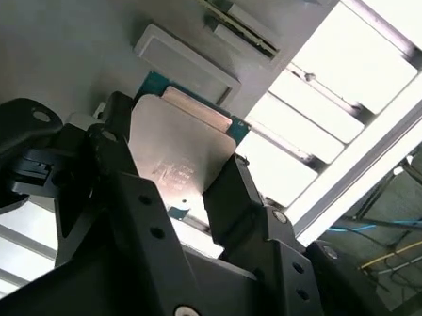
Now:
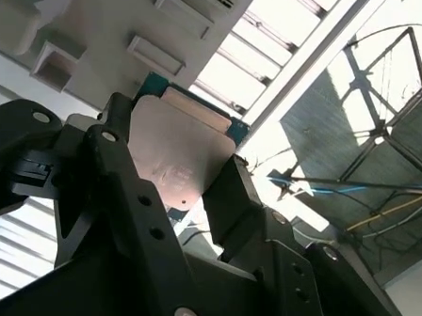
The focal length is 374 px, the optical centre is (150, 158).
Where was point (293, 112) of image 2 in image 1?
hidden
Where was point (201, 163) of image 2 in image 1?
moved
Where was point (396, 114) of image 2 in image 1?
[419, 143]
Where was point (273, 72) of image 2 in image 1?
[331, 153]
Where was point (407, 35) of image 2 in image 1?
out of view
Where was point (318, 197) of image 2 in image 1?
[332, 234]
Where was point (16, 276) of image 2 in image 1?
out of view
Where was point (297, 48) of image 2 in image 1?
[372, 115]
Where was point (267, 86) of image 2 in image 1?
[319, 172]
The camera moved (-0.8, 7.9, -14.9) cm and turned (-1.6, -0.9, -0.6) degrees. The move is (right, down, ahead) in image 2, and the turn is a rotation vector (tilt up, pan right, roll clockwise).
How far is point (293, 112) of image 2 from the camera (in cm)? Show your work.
Same point in image 1: hidden, so can't triangulate
Depth by eye ≈ 127.4 cm
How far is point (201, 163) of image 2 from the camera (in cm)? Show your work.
Same point in image 1: it moved, so can't triangulate
Depth by eye ≈ 14.4 cm
